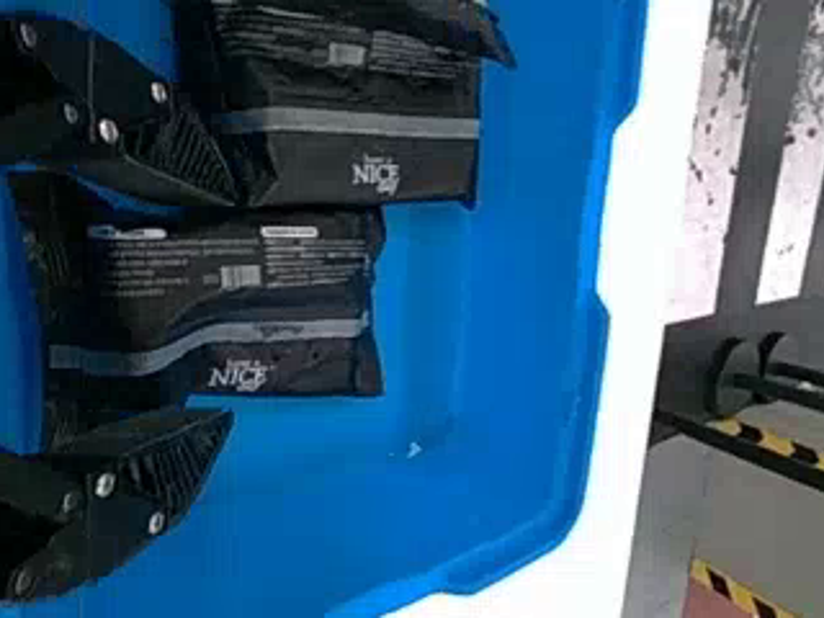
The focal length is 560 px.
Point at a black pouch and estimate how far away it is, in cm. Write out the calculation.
Position in the image: (202, 302)
Endpoints: (39, 298), (369, 298)
Span in the image = 369 − 39 = 330 px
Physical span ≈ 11.2 cm
Depth = focal length × physical span / span in the image = 560 × 11.2 / 330 = 19.0 cm
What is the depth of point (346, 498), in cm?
26.3
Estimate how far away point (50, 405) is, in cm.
17.7
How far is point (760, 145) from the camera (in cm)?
196.4
